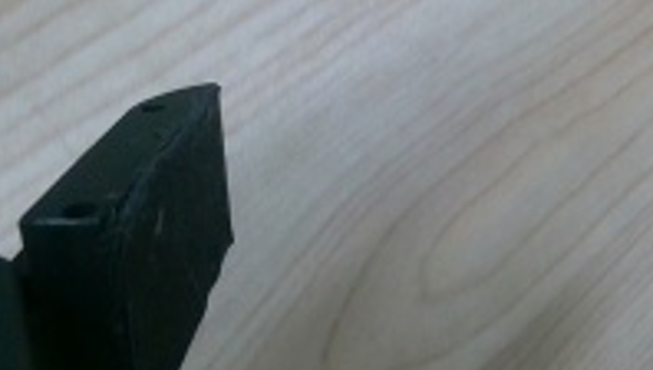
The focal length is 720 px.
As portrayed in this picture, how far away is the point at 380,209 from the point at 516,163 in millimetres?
27

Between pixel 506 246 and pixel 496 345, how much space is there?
0.018 meters

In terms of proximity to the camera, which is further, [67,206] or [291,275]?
[291,275]

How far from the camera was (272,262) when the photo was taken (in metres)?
0.132

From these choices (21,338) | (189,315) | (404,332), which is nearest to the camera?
(21,338)

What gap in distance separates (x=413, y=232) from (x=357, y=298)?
0.016 m

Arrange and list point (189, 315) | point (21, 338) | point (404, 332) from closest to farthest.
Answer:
point (21, 338), point (189, 315), point (404, 332)

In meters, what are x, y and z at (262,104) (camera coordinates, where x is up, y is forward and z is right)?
(0.016, 0.142, -0.012)

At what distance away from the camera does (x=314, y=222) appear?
13.3 cm

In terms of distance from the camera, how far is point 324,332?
0.417 feet

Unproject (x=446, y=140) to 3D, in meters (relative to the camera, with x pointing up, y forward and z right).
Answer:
(0.009, 0.136, 0.023)

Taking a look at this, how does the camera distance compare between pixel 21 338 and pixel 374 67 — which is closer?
pixel 21 338

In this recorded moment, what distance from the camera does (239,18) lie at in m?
0.149

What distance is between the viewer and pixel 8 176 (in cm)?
14.2

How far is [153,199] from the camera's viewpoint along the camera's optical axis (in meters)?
0.081

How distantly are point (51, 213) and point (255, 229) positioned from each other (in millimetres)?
61

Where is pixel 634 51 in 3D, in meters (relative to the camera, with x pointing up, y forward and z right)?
(0.027, 0.138, 0.063)

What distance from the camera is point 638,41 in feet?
0.456

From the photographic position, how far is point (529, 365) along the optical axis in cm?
12.2

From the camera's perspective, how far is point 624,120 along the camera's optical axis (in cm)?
13.4

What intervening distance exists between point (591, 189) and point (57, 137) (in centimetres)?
10.2

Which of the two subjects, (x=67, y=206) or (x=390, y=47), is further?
(x=390, y=47)
